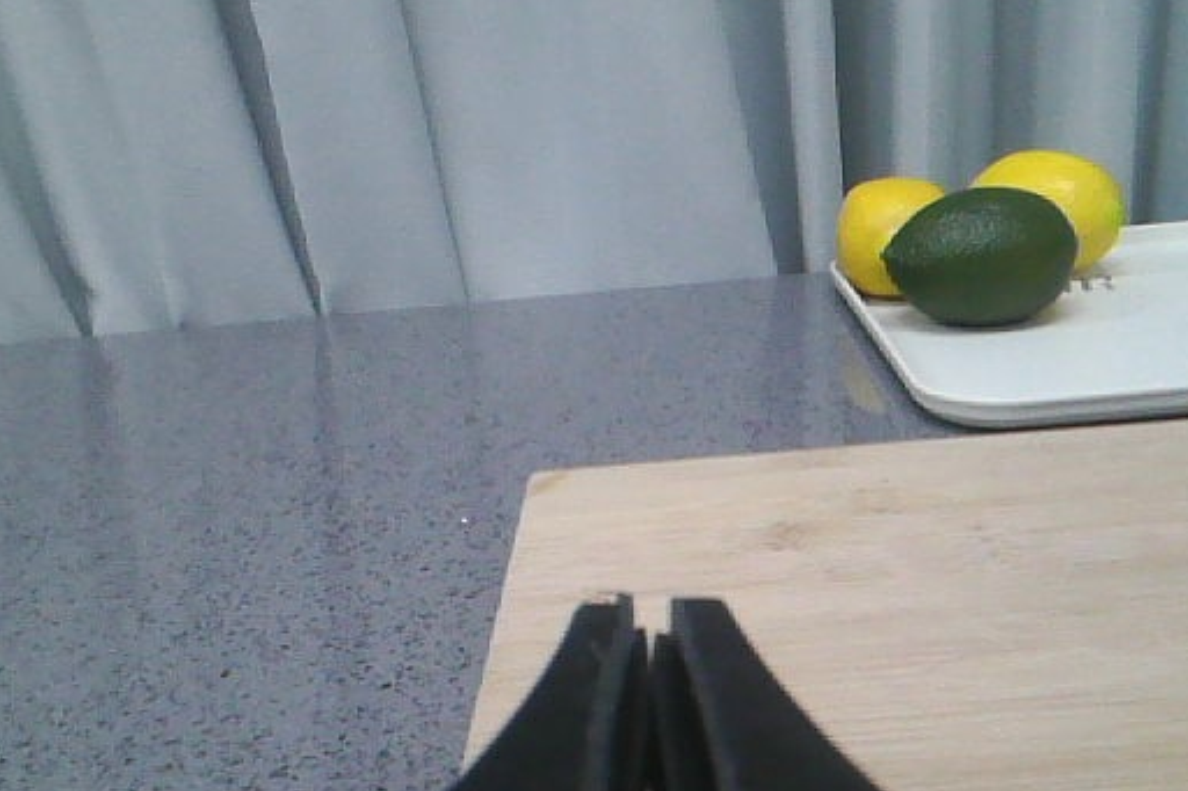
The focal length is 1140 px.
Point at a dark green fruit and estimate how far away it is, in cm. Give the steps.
Location: (984, 258)
Edge pixels: (907, 297), (1065, 218)
Size in the image = √((1065 - 907)² + (297 - 218)²) = 177 px
Physical size ≈ 7.8 cm
Depth = focal length · physical size / size in the image = 1140 · 7.8 / 177 = 50.2 cm
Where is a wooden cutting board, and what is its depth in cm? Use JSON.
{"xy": [1098, 646], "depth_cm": 26.5}
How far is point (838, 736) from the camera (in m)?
0.240
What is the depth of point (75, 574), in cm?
38.5
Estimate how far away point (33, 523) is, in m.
0.429
